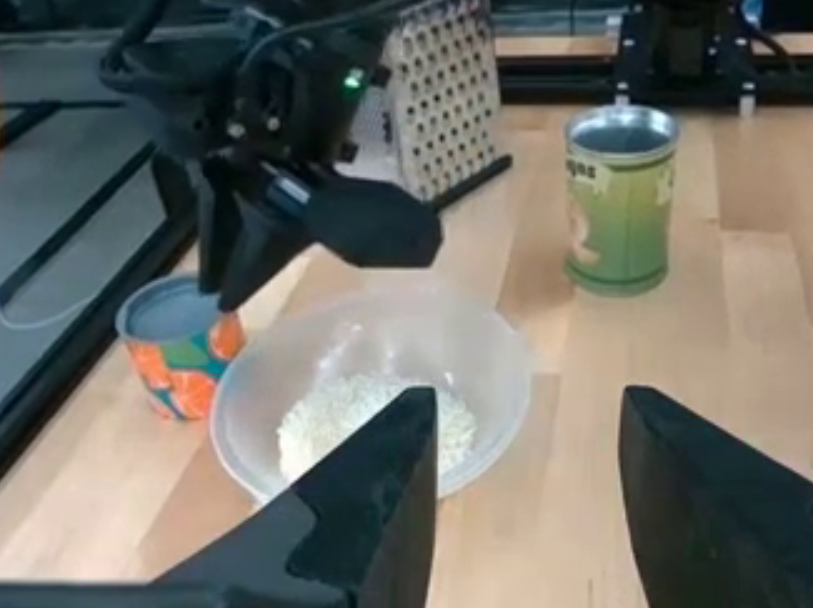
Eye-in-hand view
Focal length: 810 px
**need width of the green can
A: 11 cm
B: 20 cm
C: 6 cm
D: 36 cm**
C: 6 cm

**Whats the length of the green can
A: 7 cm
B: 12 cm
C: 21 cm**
B: 12 cm

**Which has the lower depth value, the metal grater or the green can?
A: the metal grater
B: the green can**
B: the green can

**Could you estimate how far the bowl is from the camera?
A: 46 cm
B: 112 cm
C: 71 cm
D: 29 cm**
A: 46 cm

